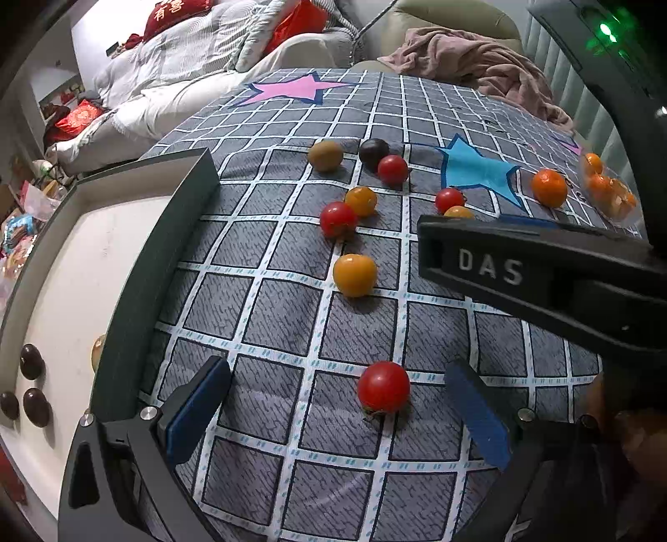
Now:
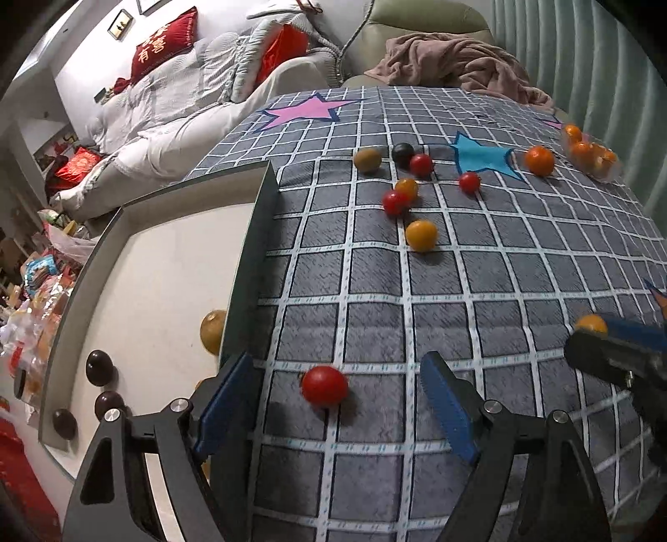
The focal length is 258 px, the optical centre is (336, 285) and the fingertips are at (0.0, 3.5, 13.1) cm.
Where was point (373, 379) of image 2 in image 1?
[246, 453]
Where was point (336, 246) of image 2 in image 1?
[247, 270]
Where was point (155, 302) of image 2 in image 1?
[79, 301]
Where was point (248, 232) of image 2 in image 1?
[147, 243]
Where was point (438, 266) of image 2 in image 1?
[370, 319]
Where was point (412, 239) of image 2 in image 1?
[339, 279]
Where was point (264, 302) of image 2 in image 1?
[160, 327]
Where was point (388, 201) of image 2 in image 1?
[326, 217]
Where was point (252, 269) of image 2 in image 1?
[148, 286]
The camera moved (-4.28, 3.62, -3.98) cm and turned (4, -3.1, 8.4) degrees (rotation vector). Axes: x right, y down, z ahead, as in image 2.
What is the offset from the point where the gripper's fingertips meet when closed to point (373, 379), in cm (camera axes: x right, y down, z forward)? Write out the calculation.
Same point in image 1: (246, 453)
Lens distortion: too large to triangulate
Depth ≈ 12.7 cm
Right of the camera ≈ 1.9 cm
Down from the camera ≈ 4.9 cm
From the fingertips = (right, down, depth) - fingertips = (1.9, 4.9, 12.7) - (0.0, 3.5, 13.1) = (1.9, 1.4, -0.4) cm
Would closing now pinch that exact spot? maybe
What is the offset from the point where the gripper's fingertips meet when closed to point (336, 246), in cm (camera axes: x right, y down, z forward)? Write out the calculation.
Same point in image 1: (247, 270)
Lens distortion: small
With the camera's turn undone = (247, 270) rotated by (-4, 3.1, -8.4) degrees = (262, 300)
Parallax in x = 262 - 336 = -74 px
Pixels from centre = 262 - 336 = -74 px
Depth = (focal length · move right - pixels from centre · move ahead) / parallax = (258 · (-4.28) - (-74) · (-3.98)) / (-74) = (-1104.24 - 294.52) / (-74) = -1398.76 / (-74) = 18.9 cm
Right of the camera = (x - centre x) · depth / focal length = (336 - 336) · 18.9 / 258 = 0.0 cm
Down from the camera = (y - centre y) · depth / focal length = (246 - 285) · 18.9 / 258 = -2.9 cm
From the fingertips = (right, down, depth) - fingertips = (0.0, -2.9, 18.9) - (0.0, 3.5, 13.1) = (0.0, -6.4, 5.8) cm
Would closing now pinch that exact spot? no
